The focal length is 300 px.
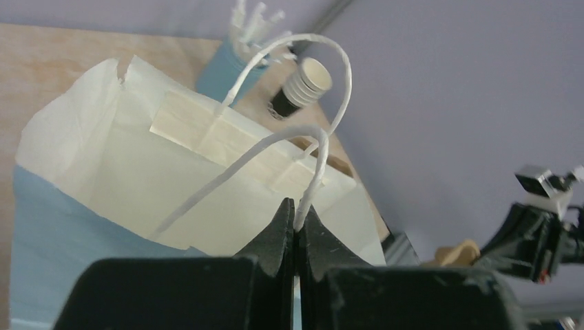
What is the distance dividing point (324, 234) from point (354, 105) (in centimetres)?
93.7

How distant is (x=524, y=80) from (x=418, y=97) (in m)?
0.247

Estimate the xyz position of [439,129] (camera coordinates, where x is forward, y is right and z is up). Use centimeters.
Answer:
(84.2, 40.4, 10.1)

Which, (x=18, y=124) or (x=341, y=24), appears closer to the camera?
(x=18, y=124)

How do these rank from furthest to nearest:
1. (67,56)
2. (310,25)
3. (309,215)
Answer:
(310,25), (67,56), (309,215)

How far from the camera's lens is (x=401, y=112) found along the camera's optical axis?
89.5 cm

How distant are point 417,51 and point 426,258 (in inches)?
25.48

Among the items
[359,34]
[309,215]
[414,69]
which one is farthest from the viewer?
[359,34]

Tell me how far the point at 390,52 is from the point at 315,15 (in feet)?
0.882

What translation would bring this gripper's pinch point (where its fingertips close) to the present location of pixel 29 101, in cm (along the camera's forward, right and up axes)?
(30.9, -41.6, 11.9)

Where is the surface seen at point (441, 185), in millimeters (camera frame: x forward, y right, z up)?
(878, 429, -60)

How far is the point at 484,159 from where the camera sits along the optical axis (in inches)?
31.15

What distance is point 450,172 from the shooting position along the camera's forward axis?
85.2 centimetres

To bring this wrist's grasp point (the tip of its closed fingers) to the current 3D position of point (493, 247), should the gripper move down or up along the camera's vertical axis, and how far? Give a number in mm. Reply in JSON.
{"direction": "down", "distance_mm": 100}

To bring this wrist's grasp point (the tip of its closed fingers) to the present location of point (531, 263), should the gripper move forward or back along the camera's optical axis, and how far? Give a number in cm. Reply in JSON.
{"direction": "forward", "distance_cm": 26.4}

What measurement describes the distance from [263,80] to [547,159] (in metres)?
0.748

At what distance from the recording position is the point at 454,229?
2.916 ft

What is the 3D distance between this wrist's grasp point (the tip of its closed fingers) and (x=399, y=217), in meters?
0.921

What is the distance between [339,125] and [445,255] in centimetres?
66.8

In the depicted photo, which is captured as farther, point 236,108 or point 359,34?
point 359,34

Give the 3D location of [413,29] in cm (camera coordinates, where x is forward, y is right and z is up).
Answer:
(81.6, 32.2, 37.6)

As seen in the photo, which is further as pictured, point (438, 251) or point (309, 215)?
point (438, 251)

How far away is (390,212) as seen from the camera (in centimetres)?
99.5

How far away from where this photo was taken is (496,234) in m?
0.442

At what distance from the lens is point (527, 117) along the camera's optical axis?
2.330 ft

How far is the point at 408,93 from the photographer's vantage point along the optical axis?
2.851 ft

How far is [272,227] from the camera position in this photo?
0.334 feet
